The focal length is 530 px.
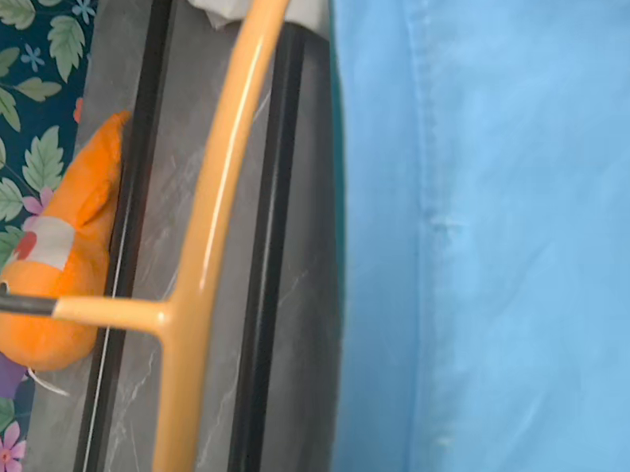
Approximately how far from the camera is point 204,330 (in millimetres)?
82

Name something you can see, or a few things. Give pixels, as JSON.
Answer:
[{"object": "orange hanger", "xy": [231, 126]}]

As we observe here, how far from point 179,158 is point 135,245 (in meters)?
0.082

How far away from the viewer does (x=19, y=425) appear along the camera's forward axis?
1.696 feet

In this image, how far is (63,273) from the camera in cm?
38.6

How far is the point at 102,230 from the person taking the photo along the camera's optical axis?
0.444m

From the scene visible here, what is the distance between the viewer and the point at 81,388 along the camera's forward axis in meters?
0.459

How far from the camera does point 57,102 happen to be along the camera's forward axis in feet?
1.907

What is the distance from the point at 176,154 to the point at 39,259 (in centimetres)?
14.7

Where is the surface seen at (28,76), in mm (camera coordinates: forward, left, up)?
(552, 330, 173)

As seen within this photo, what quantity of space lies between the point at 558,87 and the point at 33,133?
0.580 meters

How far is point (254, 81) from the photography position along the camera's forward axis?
79mm

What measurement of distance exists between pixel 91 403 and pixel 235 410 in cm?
15.1

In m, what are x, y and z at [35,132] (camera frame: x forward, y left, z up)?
(0.555, 0.321, 0.112)

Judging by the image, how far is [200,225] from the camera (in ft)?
0.266
